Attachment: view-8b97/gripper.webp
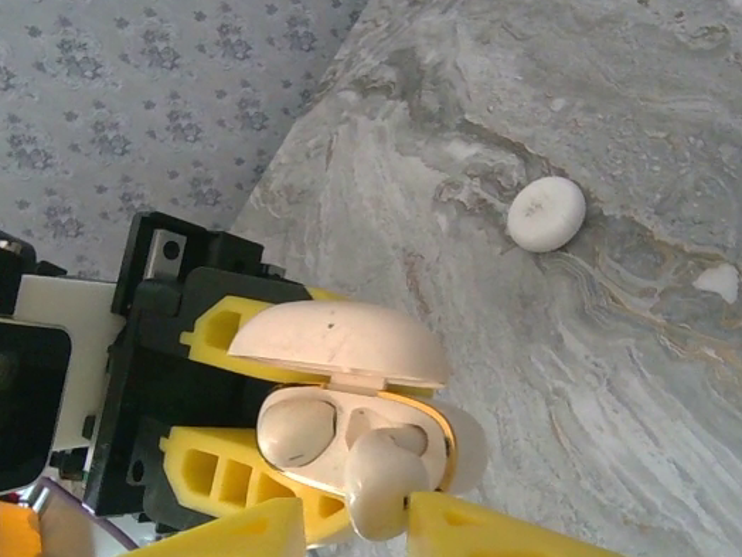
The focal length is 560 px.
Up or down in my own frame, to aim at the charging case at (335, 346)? up
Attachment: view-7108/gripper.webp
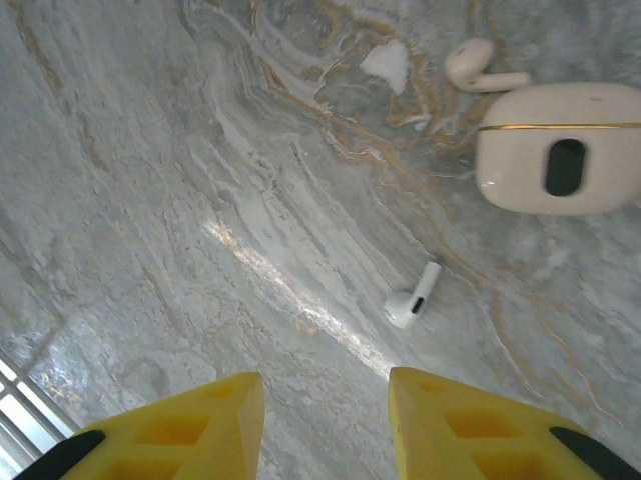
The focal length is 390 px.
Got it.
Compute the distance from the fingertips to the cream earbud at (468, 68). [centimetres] 12.3
